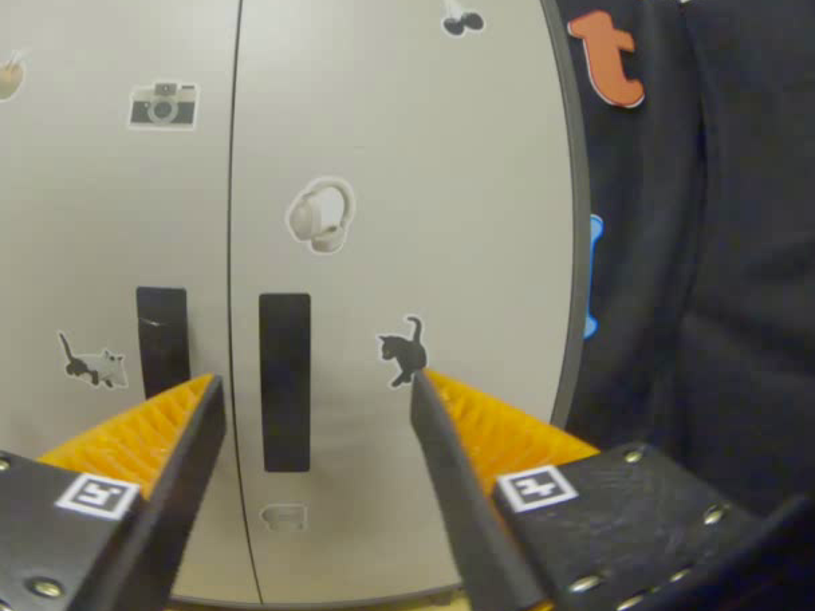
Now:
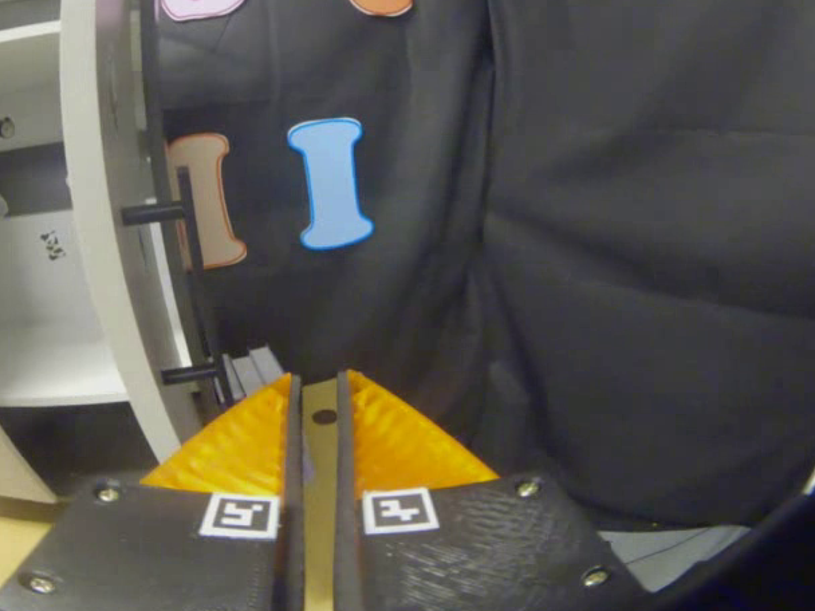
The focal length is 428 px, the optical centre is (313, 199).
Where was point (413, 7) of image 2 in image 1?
[645, 98]
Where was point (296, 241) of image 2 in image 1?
hidden
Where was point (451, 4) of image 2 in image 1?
[673, 96]
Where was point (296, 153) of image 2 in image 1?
hidden
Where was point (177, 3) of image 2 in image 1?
hidden
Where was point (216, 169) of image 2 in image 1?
hidden
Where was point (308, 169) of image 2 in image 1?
hidden
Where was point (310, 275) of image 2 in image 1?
hidden
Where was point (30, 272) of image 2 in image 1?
hidden
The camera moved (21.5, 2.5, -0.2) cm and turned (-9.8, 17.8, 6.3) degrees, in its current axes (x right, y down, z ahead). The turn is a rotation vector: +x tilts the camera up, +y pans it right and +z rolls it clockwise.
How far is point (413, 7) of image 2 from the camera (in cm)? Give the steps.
Same point in image 1: (645, 98)
Lens distortion: too large to triangulate
Depth ~ 83.0 cm
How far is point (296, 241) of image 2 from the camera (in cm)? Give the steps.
Same point in image 1: hidden, so can't triangulate
Depth ~ 88.8 cm
